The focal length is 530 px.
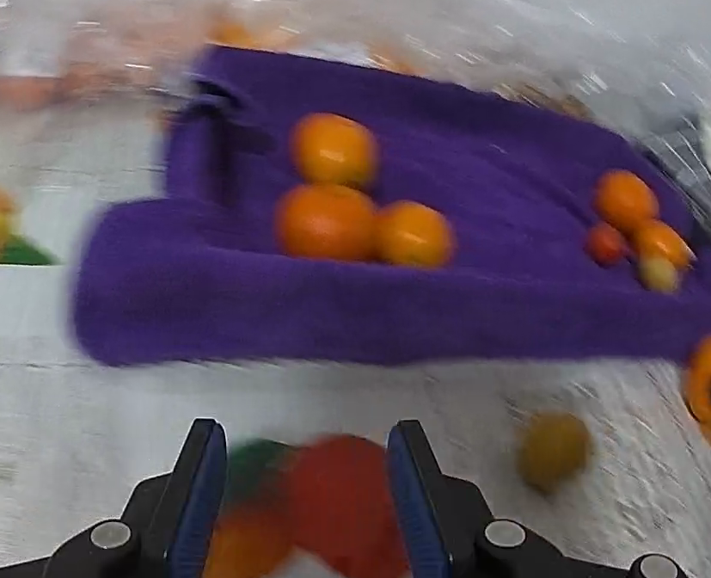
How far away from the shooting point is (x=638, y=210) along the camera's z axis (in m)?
0.303

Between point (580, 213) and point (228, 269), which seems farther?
point (580, 213)

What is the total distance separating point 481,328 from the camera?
0.642ft

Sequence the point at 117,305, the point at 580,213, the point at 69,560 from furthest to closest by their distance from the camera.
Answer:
the point at 580,213, the point at 117,305, the point at 69,560

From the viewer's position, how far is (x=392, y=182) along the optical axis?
0.927ft

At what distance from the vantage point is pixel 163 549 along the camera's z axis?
2.77 inches

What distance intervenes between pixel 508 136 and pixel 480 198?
0.311 feet

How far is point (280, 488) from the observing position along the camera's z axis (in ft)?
0.485

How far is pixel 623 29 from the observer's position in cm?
46.3

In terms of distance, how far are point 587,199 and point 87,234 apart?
307 millimetres

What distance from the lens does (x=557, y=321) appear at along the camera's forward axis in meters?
0.204

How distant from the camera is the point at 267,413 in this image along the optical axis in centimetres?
16.6

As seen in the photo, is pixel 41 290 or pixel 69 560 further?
pixel 41 290

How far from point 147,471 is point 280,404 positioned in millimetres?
49

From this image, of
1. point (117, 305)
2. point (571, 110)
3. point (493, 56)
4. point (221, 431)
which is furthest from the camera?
point (571, 110)

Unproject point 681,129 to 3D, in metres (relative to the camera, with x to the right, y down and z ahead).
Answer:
(0.331, -0.160, 0.443)

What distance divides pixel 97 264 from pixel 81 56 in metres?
0.176

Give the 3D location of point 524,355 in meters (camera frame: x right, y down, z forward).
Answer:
(0.071, 0.027, 0.211)

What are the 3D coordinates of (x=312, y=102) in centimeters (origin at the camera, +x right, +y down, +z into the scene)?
(-2.6, -11.7, 31.7)

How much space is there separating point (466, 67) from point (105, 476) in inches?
13.71

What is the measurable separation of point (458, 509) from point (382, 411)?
0.095m

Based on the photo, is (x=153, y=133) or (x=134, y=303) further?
(x=153, y=133)

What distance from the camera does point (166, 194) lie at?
186 mm
